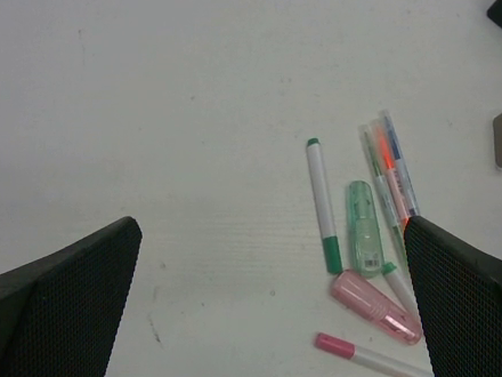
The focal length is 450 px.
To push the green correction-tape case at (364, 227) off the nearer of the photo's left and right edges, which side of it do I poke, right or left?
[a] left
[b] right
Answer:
a
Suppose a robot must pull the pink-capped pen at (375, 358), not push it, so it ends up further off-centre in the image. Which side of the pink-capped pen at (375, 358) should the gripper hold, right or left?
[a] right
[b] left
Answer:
a
